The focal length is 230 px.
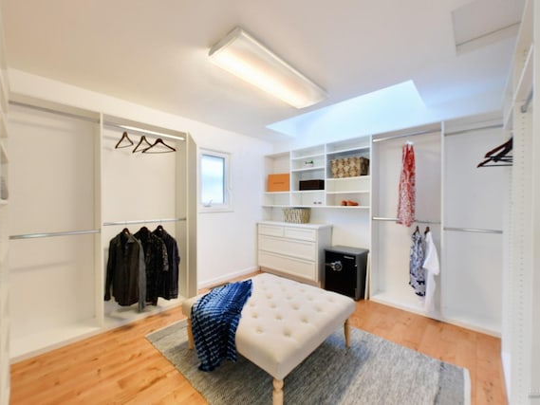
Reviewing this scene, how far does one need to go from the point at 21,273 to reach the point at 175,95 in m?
2.17

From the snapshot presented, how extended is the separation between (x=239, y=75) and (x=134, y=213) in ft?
6.16

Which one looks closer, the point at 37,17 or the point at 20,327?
the point at 37,17

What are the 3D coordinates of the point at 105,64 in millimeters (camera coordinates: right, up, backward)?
(-1345, 1131, -1842)

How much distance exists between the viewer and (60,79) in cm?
203

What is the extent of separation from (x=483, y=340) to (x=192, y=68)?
3.53 meters

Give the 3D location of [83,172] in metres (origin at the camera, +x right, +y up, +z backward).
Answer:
(-1.87, 0.30, -2.24)

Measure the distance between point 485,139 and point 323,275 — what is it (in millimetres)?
2372

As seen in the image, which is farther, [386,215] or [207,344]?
[386,215]

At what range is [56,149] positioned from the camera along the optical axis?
209 cm

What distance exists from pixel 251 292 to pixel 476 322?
7.42ft

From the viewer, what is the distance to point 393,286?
10.1 ft

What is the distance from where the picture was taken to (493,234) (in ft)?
8.19

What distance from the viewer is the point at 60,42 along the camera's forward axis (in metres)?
1.57

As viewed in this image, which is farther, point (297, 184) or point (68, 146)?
point (297, 184)

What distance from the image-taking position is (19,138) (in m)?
1.90

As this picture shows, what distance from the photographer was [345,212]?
3.51 m

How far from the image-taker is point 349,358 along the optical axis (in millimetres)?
1897

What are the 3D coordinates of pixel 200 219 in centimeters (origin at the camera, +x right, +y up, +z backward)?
(-101, -25, -331)

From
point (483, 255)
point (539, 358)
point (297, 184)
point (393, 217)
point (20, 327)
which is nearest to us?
point (539, 358)

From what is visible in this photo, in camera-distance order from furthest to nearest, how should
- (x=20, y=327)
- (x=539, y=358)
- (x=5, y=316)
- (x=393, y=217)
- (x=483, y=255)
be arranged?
(x=393, y=217) → (x=483, y=255) → (x=20, y=327) → (x=5, y=316) → (x=539, y=358)

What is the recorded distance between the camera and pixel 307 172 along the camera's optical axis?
13.0ft

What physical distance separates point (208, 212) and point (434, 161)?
2914 mm
